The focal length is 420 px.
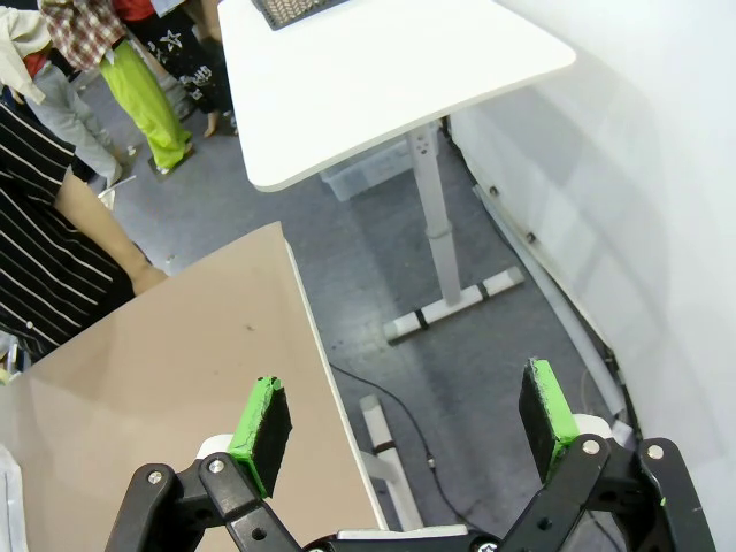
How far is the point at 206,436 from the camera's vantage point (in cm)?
43.3

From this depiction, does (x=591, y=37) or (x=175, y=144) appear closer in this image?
(x=591, y=37)

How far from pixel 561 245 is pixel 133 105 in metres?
2.192

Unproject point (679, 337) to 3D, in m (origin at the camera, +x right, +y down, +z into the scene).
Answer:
(0.658, 0.114, 0.704)

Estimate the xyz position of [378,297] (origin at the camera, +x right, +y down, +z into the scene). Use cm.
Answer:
(3.7, 5.0, 152.8)

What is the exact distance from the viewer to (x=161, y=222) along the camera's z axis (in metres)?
2.125

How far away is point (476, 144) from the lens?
1.475m

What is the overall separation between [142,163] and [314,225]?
1668 mm

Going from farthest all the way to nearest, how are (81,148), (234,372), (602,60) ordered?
(81,148)
(602,60)
(234,372)

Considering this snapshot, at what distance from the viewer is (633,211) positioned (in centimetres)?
72.0

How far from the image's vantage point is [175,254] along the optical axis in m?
1.948

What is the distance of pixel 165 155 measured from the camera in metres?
2.276

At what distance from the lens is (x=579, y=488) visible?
73mm

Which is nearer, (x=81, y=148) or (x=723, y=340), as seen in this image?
(x=723, y=340)

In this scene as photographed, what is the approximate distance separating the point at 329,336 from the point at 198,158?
1.574 metres

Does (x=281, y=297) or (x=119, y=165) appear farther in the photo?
(x=119, y=165)

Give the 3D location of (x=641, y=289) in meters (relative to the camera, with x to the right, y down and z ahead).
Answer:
(0.616, 0.013, 0.801)

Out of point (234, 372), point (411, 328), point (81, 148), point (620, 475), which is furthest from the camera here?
point (81, 148)

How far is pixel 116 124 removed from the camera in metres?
3.039

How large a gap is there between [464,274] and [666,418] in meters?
0.857

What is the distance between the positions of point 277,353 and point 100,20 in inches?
78.72

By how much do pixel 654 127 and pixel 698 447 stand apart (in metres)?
0.735

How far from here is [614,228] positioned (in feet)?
2.694
